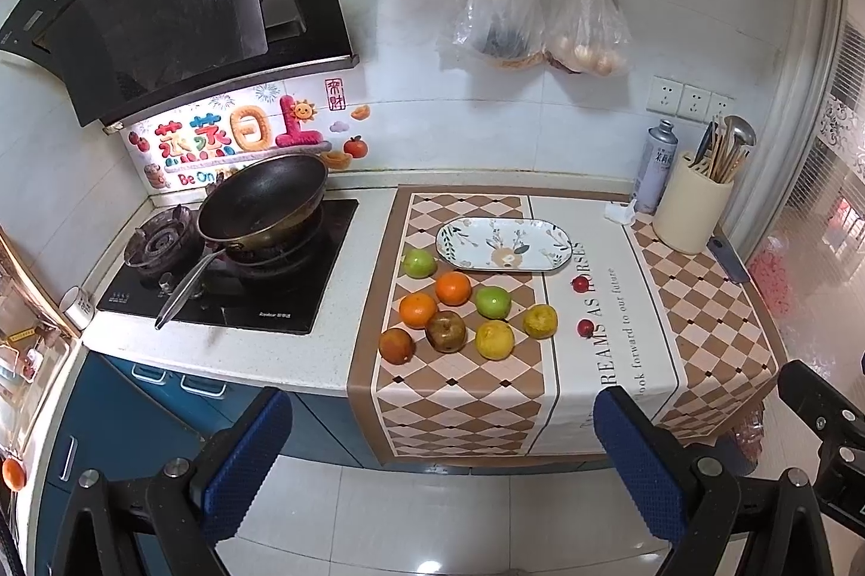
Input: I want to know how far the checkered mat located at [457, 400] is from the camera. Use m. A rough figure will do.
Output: 0.55 meters
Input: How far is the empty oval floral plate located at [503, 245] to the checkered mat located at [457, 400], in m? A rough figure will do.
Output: 0.35 meters
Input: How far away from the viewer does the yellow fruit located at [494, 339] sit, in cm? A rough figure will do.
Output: 56 centimeters
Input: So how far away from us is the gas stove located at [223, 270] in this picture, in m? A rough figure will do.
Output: 0.74 meters
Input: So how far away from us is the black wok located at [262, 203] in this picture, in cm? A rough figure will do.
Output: 79 centimeters
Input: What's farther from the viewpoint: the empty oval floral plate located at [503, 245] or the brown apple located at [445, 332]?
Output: the empty oval floral plate
